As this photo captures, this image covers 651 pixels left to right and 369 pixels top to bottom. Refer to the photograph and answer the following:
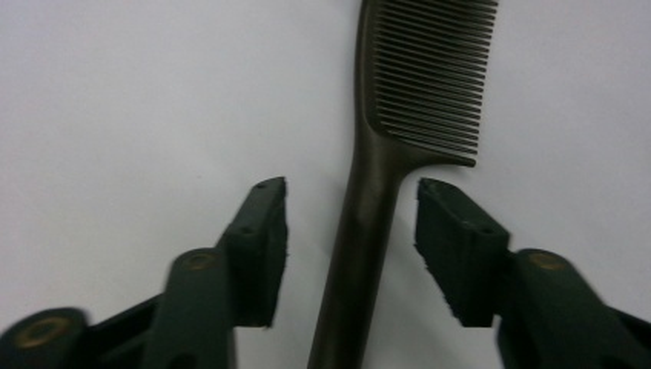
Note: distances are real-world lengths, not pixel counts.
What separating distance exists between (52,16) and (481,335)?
21.5cm

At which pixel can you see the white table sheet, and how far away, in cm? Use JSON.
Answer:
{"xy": [115, 93], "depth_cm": 13.5}

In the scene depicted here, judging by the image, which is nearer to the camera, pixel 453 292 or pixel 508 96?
pixel 453 292

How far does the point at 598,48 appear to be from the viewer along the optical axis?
130 mm

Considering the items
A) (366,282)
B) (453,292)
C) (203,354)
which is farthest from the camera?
(366,282)

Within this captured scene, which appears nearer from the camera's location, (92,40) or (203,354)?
(203,354)

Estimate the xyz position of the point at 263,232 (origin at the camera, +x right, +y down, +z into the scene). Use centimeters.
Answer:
(-1.3, 1.0, 7.1)

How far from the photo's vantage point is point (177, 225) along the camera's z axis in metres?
0.13

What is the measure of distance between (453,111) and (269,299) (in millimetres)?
95

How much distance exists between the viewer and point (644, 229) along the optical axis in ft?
0.42

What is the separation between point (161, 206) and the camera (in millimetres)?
134

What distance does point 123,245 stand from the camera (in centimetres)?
13.4

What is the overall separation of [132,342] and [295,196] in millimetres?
81

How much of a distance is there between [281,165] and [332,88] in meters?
0.04

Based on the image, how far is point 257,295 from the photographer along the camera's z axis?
0.07m

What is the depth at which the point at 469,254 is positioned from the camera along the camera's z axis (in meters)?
0.07

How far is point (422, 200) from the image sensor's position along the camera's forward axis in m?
0.09

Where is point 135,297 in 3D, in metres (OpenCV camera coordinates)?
(-0.076, 0.046, 0.133)
